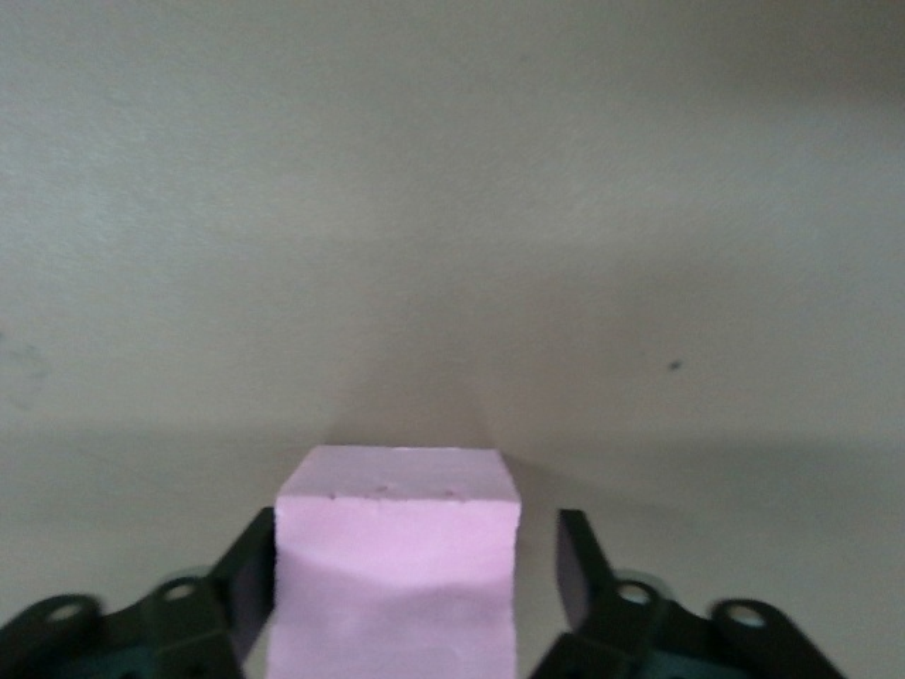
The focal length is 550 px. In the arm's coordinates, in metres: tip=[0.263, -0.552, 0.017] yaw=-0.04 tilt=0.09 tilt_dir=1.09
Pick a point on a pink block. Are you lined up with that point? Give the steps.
Pink block: at (398, 536)
Where the gripper would land: (422, 552)
Offset right in the image ≈ -0.005 m
Offset up in the image ≈ 0.015 m
Image right, in the arm's axes = (cos(yaw), sin(yaw)) = (cos(-0.04), sin(-0.04)) = (0.999, -0.040)
Image up, in the arm's axes = (-sin(yaw), cos(yaw)) = (0.040, 0.999)
Move = offset right × image right + offset up × image up = -0.005 × (0.999, -0.040) + 0.015 × (0.040, 0.999) = (-0.004, 0.015) m
Target = tip + move = (0.263, -0.552) + (-0.004, 0.015) = (0.259, -0.537) m
Distance to move = √((-0.004)² + 0.015²) = 0.016 m
Lined up (within 0.02 m)? 0.016 < 0.02, so yes
